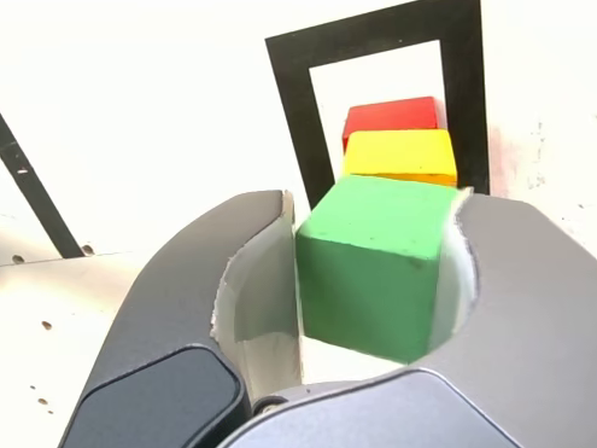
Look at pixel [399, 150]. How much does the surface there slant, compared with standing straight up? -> approximately 0°
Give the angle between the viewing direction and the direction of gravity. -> approximately 33°
